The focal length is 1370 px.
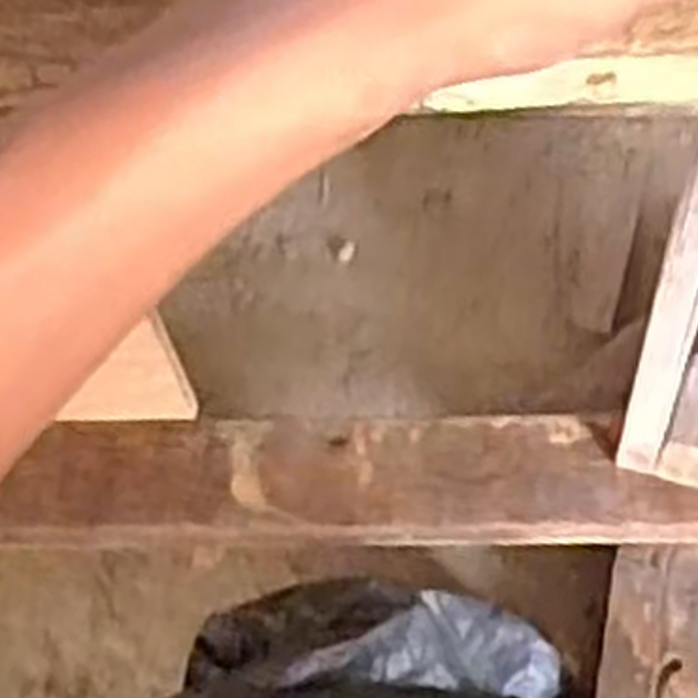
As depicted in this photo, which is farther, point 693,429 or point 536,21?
point 693,429

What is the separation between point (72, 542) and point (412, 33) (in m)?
0.394

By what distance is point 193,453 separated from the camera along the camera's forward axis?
0.593 meters

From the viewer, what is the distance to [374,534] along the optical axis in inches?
22.80

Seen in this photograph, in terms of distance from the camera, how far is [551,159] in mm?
713

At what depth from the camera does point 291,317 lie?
696mm

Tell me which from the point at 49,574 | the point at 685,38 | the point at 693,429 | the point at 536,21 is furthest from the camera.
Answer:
the point at 49,574

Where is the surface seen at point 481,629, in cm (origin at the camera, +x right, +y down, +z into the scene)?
(5.5, 11.4, 57.8)

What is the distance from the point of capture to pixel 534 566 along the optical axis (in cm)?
63.1

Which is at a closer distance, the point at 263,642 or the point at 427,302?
the point at 263,642

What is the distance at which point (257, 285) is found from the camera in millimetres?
704

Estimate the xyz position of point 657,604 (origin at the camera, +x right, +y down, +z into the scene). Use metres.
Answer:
(0.129, 0.106, 0.585)

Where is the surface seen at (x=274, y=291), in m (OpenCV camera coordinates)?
(-0.038, -0.030, 0.703)

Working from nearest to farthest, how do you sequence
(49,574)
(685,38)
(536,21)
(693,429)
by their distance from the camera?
(536,21) < (685,38) < (693,429) < (49,574)

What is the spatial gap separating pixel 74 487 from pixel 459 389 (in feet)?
0.638

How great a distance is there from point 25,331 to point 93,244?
1.8 cm

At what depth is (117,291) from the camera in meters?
0.241

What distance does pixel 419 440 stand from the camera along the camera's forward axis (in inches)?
23.44

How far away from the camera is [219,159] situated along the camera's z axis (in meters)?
0.237

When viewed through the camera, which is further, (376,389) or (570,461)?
(376,389)

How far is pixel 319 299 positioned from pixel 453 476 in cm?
15.0

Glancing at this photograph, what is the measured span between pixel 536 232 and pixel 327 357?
12.5cm

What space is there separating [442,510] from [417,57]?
1.175 ft
